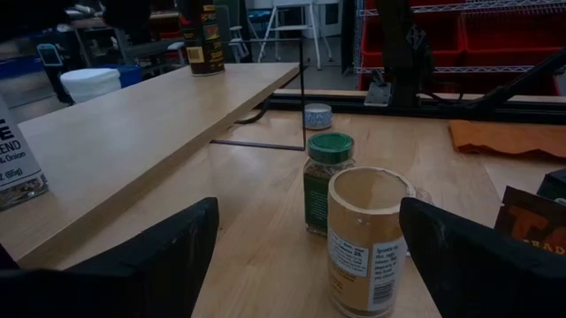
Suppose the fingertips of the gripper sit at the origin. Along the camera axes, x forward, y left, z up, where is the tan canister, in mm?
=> (108, -53, -1)
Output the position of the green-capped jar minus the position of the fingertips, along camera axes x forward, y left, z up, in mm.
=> (165, -34, 36)
